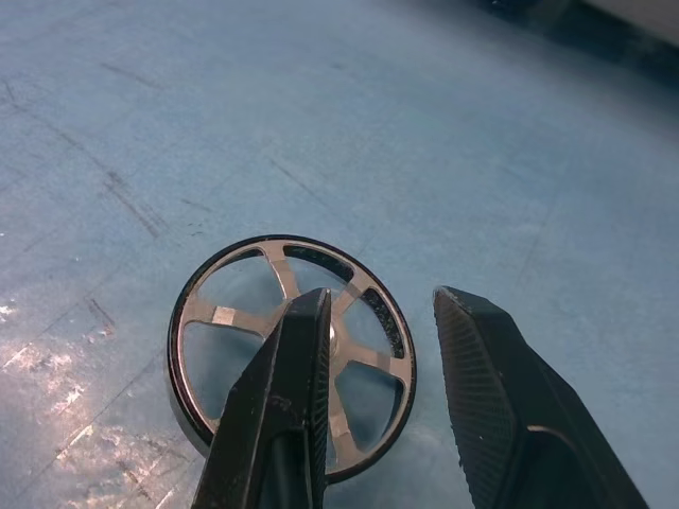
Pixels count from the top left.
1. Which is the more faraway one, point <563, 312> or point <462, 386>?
point <563, 312>
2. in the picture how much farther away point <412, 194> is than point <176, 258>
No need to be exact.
6 centimeters
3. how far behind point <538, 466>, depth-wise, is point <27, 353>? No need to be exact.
7 centimeters
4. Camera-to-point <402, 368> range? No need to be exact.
13 centimeters
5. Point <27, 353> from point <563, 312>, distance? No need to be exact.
22 centimeters
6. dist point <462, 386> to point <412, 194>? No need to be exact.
15 centimeters
